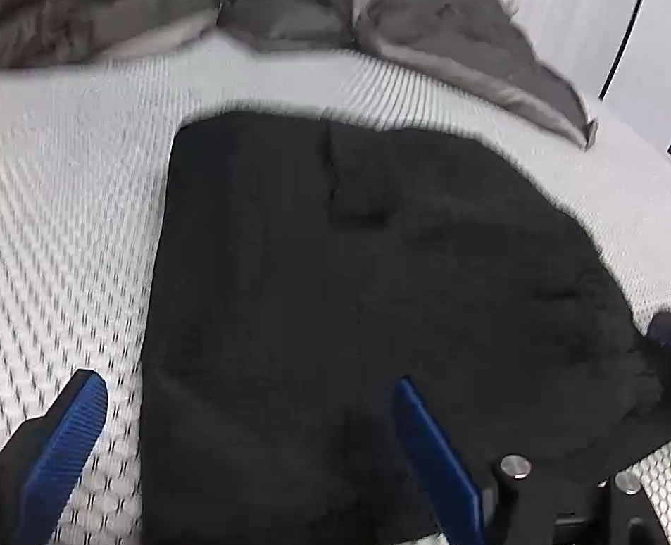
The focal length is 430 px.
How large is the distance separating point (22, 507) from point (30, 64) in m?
0.50

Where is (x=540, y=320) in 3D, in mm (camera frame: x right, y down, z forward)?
(117, 27, 226)

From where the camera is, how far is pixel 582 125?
69.9cm

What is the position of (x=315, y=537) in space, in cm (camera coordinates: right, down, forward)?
(-0.3, 9.2, 13.1)

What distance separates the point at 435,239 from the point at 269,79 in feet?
1.13

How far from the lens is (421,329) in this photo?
7.88 inches

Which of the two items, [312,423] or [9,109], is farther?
[9,109]

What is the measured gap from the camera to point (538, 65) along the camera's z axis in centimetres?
80.6

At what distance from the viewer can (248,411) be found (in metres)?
0.15

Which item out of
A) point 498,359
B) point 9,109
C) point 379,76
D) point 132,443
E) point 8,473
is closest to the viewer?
point 8,473

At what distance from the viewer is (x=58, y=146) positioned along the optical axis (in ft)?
0.92

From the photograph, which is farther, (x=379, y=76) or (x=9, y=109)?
(x=379, y=76)

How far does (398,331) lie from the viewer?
195mm

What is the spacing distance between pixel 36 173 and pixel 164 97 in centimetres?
17.5

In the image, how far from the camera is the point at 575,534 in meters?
0.07

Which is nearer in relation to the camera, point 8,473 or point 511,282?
point 8,473

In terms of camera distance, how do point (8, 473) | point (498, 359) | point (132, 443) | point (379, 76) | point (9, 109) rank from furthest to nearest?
1. point (379, 76)
2. point (9, 109)
3. point (498, 359)
4. point (132, 443)
5. point (8, 473)

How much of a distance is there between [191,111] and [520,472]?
0.39 m

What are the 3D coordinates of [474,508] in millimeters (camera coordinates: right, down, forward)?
(29, 45, 72)

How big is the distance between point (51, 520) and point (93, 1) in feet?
1.76

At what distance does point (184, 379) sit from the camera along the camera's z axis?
156mm

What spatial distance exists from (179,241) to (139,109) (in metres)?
0.23

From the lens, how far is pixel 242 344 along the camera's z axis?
16.7 cm
